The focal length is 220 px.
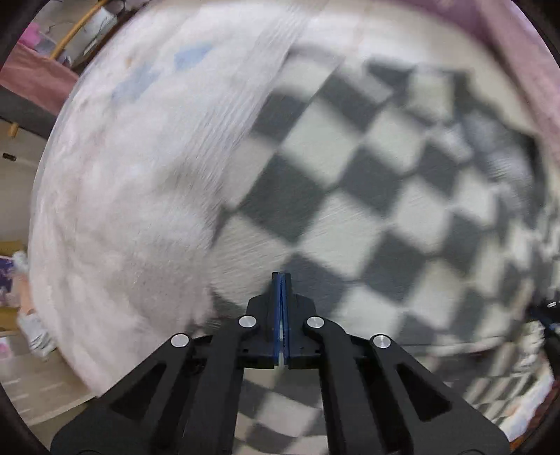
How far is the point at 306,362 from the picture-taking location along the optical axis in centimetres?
5.7

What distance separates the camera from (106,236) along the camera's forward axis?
130 millimetres

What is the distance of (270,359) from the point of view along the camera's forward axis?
0.184 ft

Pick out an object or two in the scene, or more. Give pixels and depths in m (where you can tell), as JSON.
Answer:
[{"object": "large grey-and-white checkered sweater", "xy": [350, 196]}, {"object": "pale printed bedsheet", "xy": [133, 182], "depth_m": 0.134}]
